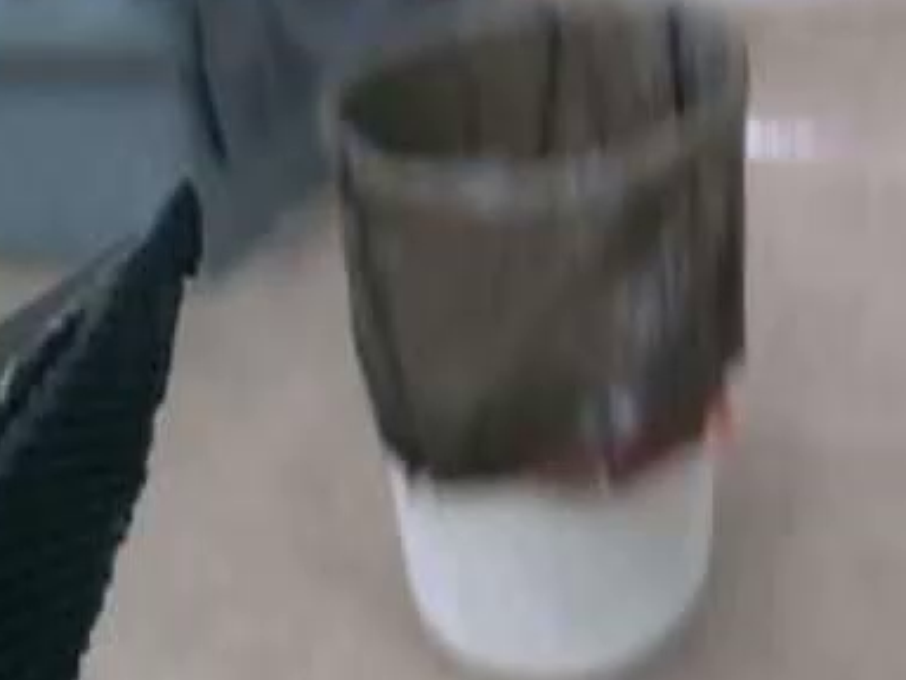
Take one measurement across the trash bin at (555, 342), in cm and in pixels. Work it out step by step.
True span ≈ 21.1 cm
Edges: (357, 342), (742, 342)
Apparent span = 742 - 357 = 385 px
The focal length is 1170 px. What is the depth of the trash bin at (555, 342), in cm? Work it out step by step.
Depth = focal length · true span / apparent span = 1170 · 21.1 / 385 = 64.1 cm
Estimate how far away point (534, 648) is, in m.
0.68
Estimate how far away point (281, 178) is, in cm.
119.2
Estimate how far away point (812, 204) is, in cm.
116.8
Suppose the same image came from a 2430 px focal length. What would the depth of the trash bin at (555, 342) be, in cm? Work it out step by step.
Depth = focal length · true span / apparent span = 2430 · 21.1 / 385 = 133.2 cm
